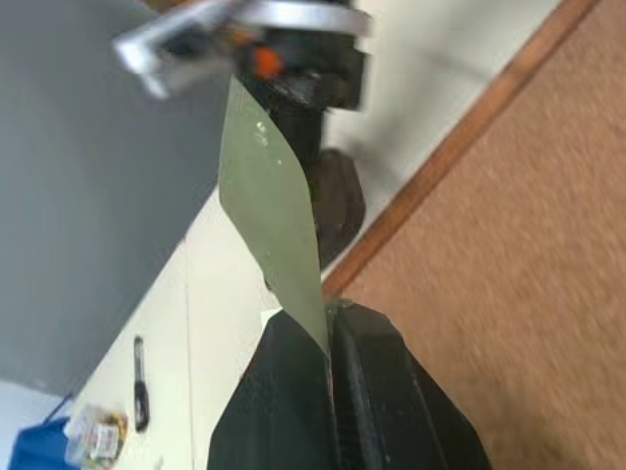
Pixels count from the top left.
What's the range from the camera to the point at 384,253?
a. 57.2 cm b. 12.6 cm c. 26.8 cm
c
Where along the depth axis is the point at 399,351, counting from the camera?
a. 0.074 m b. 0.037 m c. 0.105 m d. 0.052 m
a
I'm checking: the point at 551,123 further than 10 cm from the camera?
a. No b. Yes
b
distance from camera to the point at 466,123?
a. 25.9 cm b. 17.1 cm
a
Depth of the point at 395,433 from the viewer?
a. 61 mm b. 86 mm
a
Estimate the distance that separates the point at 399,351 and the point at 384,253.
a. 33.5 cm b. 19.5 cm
b
